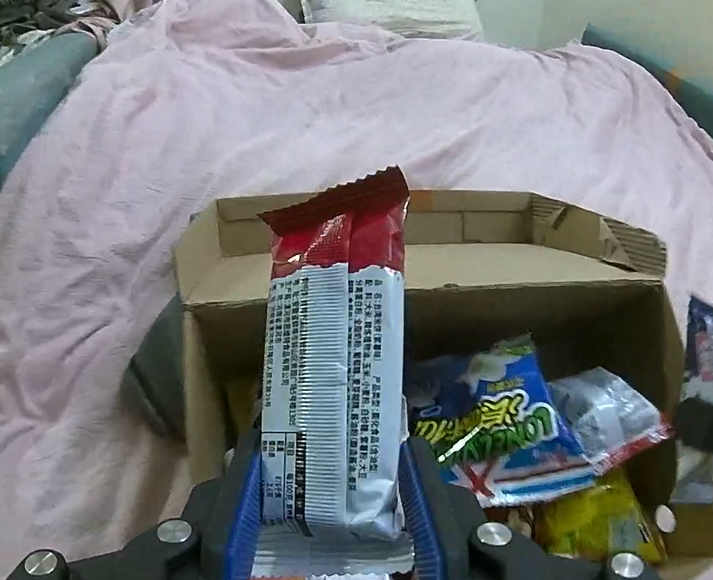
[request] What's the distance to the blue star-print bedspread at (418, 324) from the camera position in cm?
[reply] not in the image
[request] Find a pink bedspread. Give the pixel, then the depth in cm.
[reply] (94, 169), 40.1 centimeters
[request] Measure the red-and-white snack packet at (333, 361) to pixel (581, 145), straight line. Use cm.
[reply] about 77.0 centimeters
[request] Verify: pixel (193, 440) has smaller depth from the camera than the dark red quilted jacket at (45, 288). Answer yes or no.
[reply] not in the image
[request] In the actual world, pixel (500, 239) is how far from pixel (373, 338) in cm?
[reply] about 32.6 centimeters
